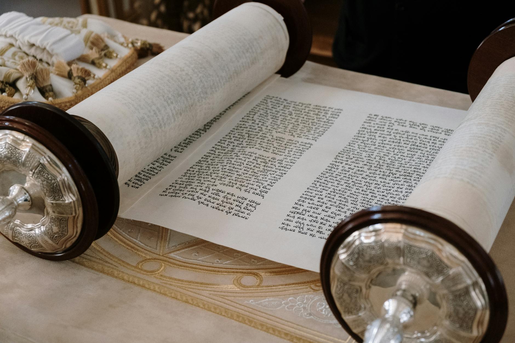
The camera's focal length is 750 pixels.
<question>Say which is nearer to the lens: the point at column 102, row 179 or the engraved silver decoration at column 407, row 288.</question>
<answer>engraved silver decoration at column 407, row 288</answer>
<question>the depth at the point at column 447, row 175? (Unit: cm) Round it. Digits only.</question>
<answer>88</answer>
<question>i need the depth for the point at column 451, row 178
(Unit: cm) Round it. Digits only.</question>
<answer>87</answer>
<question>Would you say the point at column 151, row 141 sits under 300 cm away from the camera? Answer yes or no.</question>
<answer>Yes</answer>
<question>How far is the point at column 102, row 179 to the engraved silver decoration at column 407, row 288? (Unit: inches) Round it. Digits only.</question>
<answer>16</answer>
